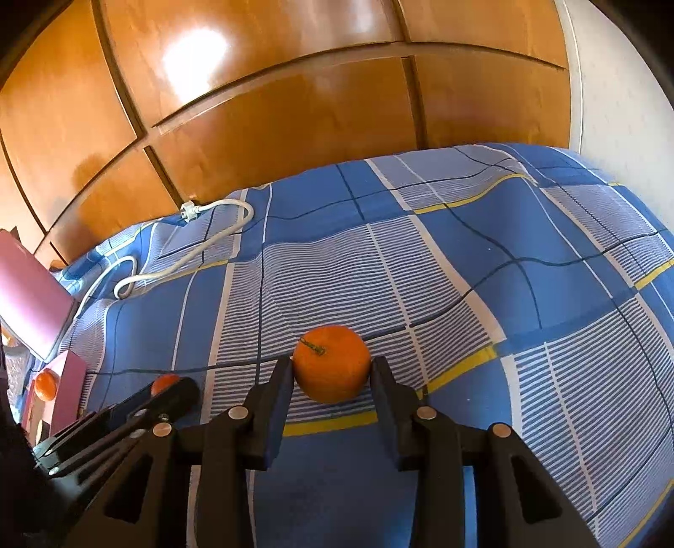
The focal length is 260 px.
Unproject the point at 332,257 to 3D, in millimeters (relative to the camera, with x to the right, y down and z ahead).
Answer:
(1, -28, 201)

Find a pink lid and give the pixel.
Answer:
(30,295)

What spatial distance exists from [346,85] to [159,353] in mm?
373

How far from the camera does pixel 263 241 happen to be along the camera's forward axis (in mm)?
235

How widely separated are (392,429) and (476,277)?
121 millimetres

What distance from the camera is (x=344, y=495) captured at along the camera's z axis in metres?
0.091

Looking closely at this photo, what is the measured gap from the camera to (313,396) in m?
0.114

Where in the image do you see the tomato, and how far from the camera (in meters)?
[164,382], 0.132 meters

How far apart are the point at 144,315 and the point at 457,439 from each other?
26.9 cm

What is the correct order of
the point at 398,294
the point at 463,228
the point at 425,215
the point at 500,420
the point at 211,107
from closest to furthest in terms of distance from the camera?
the point at 500,420
the point at 398,294
the point at 463,228
the point at 425,215
the point at 211,107

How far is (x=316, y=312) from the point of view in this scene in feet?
0.554

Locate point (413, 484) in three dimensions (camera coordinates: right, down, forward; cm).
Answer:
(3.6, 8.3, 8.7)

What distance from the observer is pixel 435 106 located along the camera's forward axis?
0.283m

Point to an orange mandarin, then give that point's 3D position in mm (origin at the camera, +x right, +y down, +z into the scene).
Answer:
[332,369], at (0, 32, 109)

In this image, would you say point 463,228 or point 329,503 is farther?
point 463,228

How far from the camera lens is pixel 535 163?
0.232 meters

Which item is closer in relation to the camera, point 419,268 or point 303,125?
point 419,268

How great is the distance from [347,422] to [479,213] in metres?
0.196

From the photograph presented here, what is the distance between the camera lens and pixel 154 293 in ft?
0.736

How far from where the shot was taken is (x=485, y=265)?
15.3 cm

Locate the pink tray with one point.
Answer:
(70, 382)
